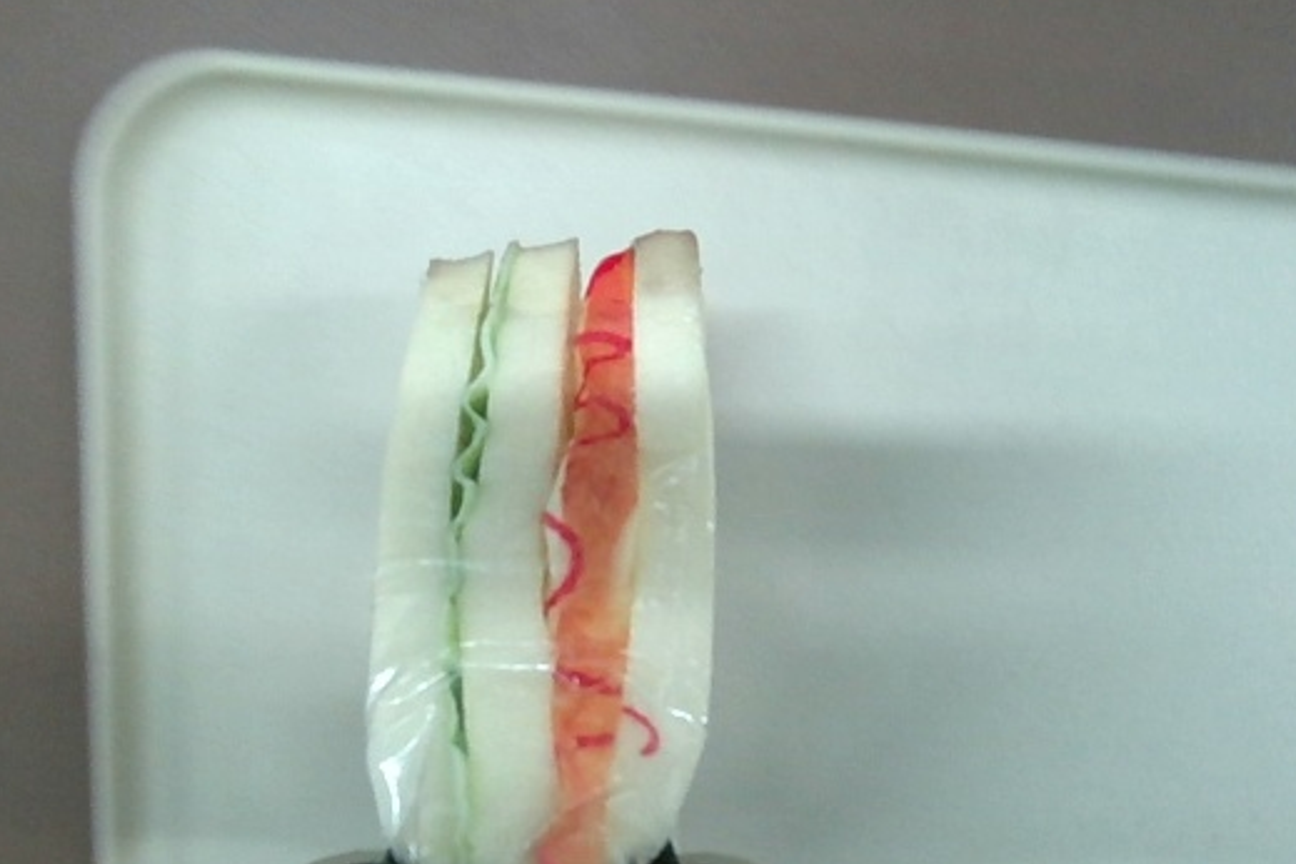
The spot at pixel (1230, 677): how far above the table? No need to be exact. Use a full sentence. The spot at pixel (1230, 677) is 0.00 metres above the table.
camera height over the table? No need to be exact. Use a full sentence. The camera is 0.25 metres above the table.
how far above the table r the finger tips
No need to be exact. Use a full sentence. To bring its tips level with the table, the hand must descend 0.10 metres.
